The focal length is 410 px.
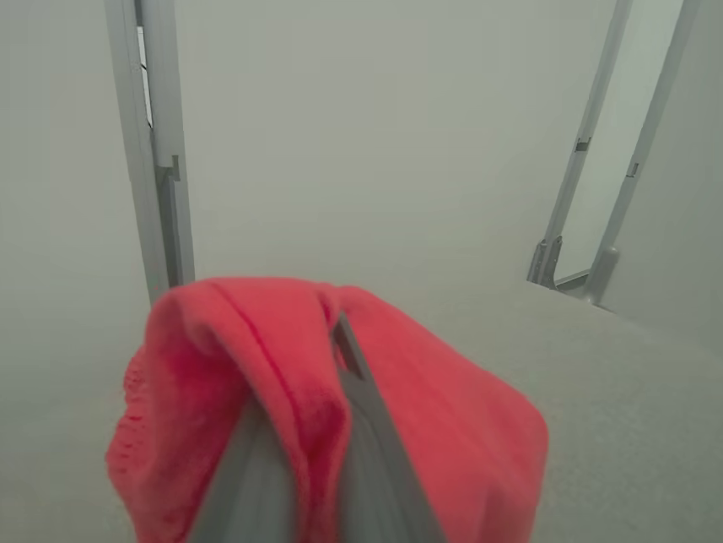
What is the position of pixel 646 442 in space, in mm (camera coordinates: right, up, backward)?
(214, -129, -320)

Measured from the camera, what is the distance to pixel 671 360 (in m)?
0.443

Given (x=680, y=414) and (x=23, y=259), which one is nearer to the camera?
(x=680, y=414)

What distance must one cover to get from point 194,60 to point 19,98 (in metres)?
0.195

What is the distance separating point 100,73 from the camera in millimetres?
431

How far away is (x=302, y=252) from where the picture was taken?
69.9cm

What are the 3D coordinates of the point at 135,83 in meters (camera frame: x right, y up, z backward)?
(-0.260, 0.218, -0.458)

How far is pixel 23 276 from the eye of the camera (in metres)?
0.447

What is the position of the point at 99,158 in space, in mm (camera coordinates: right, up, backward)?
(-307, 133, -459)

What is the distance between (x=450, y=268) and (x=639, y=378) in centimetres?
58.5

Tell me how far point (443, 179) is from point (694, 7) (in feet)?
2.078

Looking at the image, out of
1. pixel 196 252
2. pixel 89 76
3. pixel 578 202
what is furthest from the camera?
pixel 578 202

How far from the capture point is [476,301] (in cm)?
52.4

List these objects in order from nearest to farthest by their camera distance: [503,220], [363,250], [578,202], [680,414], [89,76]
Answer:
[680,414]
[89,76]
[363,250]
[503,220]
[578,202]

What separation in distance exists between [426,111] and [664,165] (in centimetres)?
60.7

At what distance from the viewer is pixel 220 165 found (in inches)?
21.98

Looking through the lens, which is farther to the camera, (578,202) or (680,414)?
(578,202)

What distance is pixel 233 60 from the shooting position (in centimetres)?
51.8

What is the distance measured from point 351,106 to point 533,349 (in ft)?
1.451

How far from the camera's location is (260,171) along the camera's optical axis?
597mm

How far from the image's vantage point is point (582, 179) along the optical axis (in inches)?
45.01

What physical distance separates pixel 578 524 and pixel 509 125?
0.814 m

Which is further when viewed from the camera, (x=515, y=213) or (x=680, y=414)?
(x=515, y=213)
